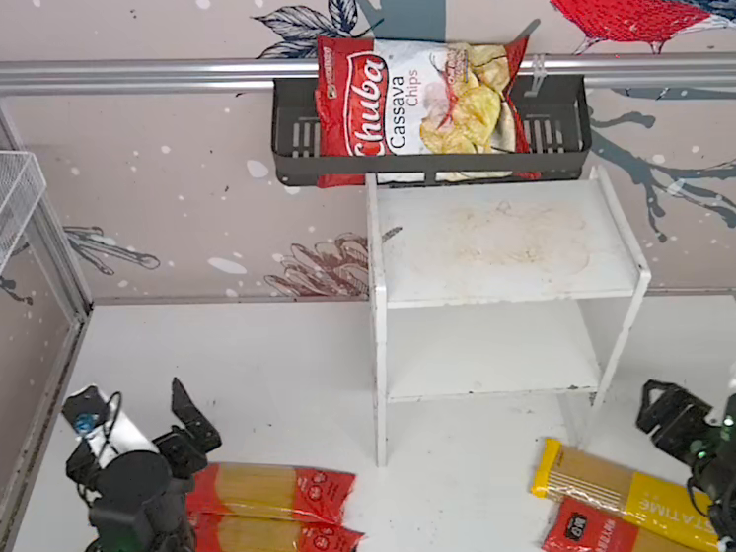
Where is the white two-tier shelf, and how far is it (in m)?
(522, 292), 0.782 m
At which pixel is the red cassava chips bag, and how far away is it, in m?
(375, 96), 0.881 m
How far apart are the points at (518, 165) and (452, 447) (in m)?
0.40
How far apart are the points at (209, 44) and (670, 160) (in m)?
0.69
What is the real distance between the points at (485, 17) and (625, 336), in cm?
45.6
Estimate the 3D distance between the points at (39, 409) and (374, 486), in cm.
57.2
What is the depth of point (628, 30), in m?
0.94
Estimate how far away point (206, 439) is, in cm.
73.3
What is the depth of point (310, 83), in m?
0.92
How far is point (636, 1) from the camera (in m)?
0.91
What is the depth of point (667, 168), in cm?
109.9
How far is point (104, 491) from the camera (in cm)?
57.8
